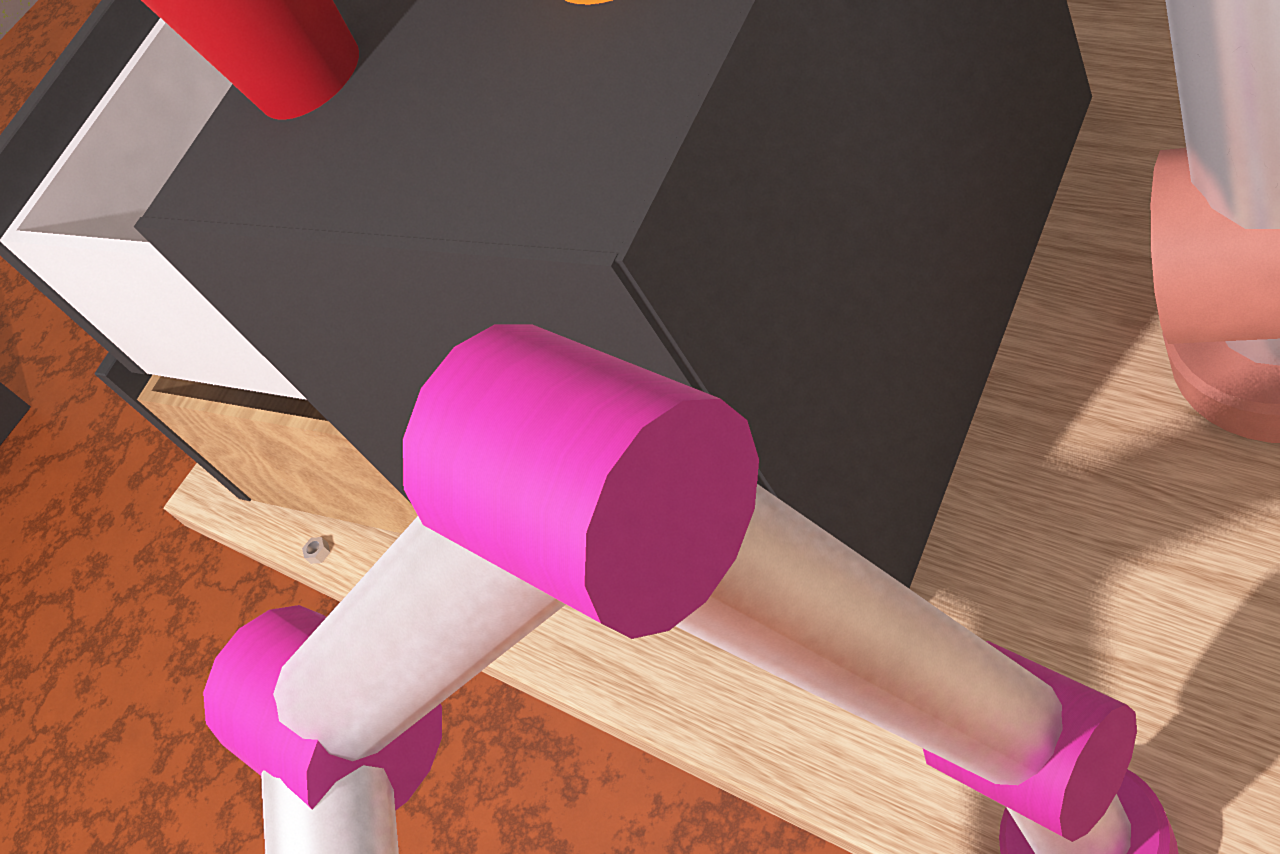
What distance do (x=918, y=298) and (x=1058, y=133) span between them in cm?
21.7

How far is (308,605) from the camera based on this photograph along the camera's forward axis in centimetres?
216.8

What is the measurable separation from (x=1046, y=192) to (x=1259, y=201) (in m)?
0.240

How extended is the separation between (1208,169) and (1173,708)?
262mm

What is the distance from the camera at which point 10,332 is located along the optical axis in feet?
9.476

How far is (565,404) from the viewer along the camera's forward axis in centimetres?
34.4

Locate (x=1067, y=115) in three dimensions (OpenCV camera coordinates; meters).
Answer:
(0.269, -0.196, 0.966)

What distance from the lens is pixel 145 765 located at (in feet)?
6.972

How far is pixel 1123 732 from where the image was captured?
0.609 meters

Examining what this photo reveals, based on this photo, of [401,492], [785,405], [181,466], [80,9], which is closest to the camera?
[785,405]

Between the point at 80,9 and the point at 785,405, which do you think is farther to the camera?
the point at 80,9

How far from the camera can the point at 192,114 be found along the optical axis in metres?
0.952

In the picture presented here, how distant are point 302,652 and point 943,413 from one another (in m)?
0.462

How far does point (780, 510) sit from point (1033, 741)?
210mm

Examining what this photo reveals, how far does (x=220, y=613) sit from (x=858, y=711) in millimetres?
1875

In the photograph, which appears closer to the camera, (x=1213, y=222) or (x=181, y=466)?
(x=1213, y=222)

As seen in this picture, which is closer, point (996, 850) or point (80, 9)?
point (996, 850)

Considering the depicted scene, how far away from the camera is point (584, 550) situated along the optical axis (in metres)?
0.330

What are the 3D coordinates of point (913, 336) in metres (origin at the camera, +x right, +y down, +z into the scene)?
(0.145, -0.048, 0.814)

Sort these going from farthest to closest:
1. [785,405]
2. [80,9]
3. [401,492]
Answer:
1. [80,9]
2. [401,492]
3. [785,405]

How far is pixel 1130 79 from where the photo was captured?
0.995 meters

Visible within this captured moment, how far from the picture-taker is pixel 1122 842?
0.680 m

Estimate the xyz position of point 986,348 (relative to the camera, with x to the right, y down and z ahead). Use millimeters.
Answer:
(204, -46, 902)
